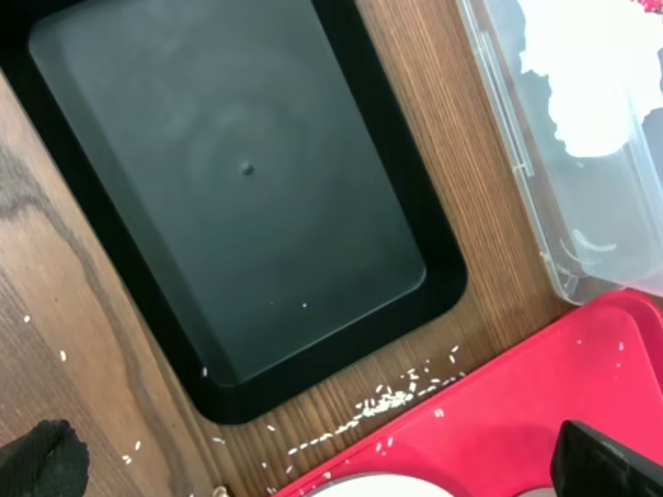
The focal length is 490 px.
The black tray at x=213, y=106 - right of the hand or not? No.
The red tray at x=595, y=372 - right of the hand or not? Yes.
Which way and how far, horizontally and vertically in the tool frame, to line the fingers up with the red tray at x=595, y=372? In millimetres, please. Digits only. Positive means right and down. (220, 169)
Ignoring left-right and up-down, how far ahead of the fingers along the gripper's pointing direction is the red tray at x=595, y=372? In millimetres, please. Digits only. 243
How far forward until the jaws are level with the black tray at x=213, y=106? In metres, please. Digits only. 0.247
